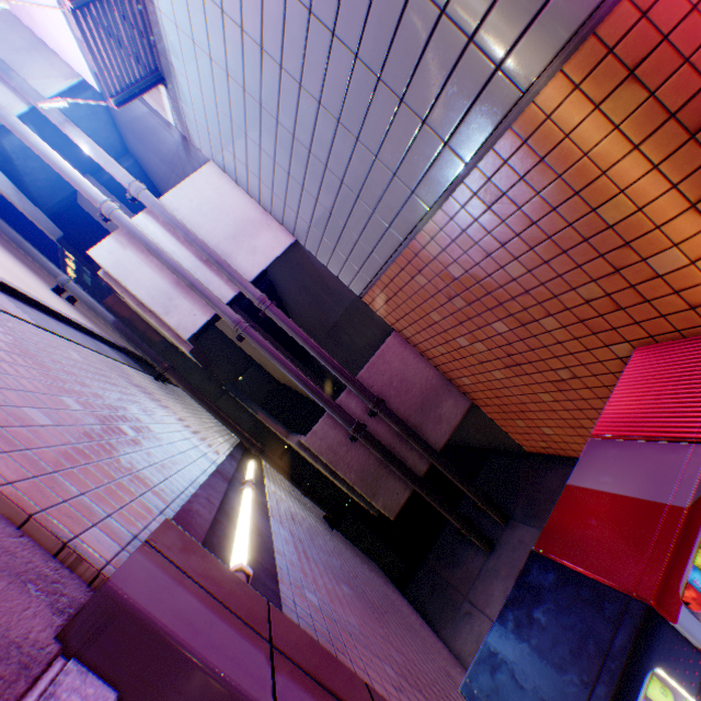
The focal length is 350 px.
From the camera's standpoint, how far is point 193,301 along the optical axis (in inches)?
232

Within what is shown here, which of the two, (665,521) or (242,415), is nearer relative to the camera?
(665,521)

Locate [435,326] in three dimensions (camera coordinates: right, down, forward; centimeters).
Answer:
(138, -38, 569)

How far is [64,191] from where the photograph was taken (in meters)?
8.24

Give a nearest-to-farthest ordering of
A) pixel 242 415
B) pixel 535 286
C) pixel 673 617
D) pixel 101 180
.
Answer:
pixel 673 617, pixel 535 286, pixel 101 180, pixel 242 415

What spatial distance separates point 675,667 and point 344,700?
1.96 metres

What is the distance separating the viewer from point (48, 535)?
110cm

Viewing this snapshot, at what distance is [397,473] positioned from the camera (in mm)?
6199

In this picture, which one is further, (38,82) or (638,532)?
(38,82)

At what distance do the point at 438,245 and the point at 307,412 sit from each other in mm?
7079

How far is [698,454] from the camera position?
2.32 metres

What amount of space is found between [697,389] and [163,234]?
706 centimetres

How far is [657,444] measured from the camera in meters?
2.60

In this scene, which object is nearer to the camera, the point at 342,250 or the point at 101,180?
the point at 342,250

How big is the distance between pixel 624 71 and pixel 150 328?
16.3 meters

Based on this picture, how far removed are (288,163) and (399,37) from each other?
2531 millimetres

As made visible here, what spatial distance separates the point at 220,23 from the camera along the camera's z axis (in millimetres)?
3881

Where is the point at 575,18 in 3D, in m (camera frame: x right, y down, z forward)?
(1.44, -2.13, 2.25)

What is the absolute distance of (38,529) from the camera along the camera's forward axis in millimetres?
1095

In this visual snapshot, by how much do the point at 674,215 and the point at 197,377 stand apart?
15.4 m

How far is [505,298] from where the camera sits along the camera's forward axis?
4188mm

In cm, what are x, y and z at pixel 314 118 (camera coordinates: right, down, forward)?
(-41, -266, 403)

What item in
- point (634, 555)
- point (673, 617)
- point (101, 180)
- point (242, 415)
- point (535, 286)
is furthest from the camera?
point (242, 415)
